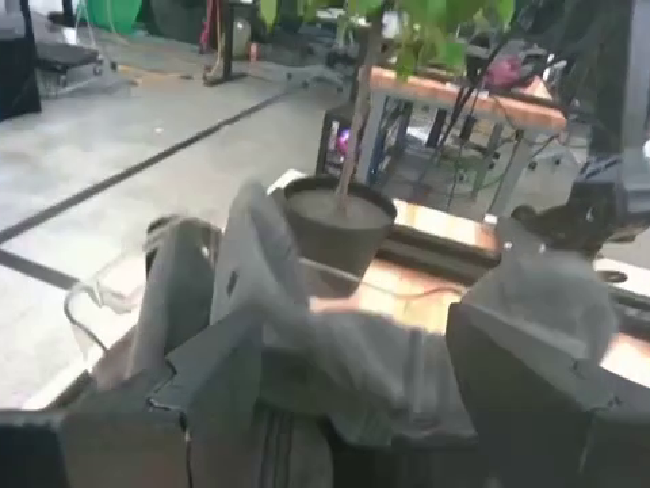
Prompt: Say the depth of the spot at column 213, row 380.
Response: Roughly 2.7 inches

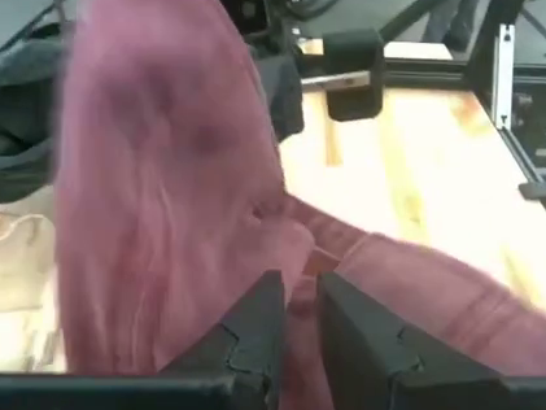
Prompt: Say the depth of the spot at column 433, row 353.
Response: Roughly 2.5 inches

